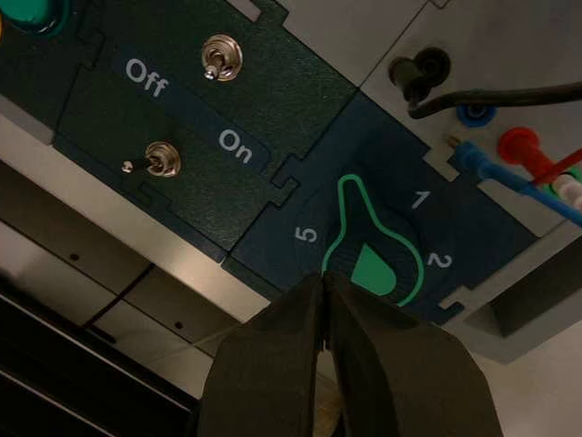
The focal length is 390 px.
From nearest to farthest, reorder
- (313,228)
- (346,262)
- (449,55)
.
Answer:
(449,55) → (346,262) → (313,228)

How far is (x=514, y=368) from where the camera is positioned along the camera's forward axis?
0.993ft

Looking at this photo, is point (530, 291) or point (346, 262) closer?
point (346, 262)

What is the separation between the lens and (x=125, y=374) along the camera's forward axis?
0.367 meters

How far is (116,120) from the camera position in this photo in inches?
6.83

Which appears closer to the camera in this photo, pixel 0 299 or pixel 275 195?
pixel 275 195

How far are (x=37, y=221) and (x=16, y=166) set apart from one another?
0.180 m

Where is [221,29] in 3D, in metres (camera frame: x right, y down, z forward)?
(-0.027, -0.072, 0.148)

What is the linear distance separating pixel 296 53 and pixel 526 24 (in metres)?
0.080

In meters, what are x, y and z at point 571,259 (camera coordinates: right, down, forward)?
(0.132, 0.020, 0.178)

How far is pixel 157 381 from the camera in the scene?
1.245 ft

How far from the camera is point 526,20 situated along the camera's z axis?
0.127 metres

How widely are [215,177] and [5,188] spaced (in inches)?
16.47

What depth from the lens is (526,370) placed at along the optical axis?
0.989ft

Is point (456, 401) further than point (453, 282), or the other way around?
point (453, 282)

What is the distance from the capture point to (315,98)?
0.152 m

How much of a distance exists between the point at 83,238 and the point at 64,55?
35.5 cm

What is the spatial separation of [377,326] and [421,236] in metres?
0.090

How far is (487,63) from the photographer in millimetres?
135

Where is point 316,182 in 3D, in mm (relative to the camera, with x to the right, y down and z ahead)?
(11, -16, 168)

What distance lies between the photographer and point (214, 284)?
1.047ft

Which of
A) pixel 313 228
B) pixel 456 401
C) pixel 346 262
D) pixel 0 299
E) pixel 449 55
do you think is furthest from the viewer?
pixel 0 299

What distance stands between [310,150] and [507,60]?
3.11 inches
